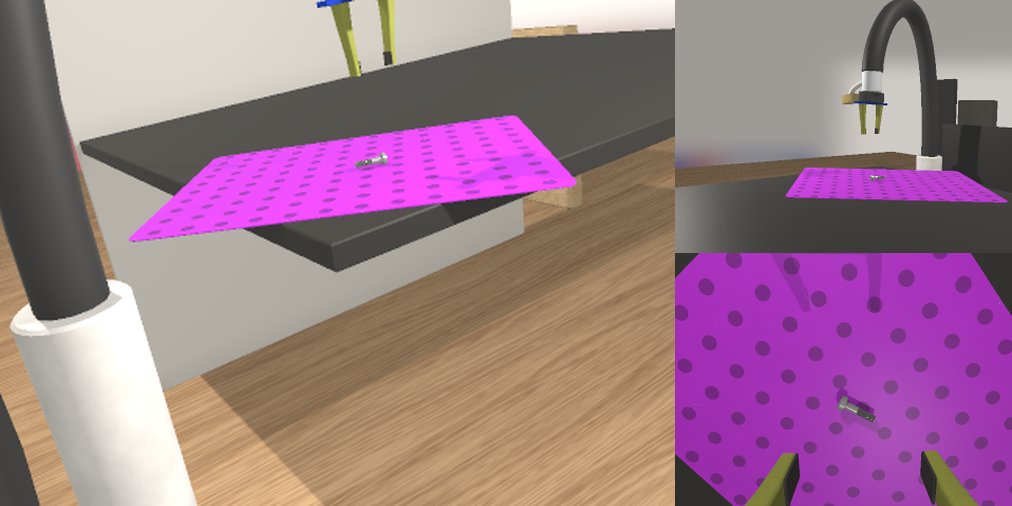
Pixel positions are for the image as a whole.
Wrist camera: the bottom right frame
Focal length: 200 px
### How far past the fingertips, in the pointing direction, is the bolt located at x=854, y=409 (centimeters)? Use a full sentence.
Along the gripper's pointing direction, the bolt located at x=854, y=409 lies ahead of the fingertips by 10.9 cm.

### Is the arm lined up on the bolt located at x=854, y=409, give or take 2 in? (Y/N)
Y.

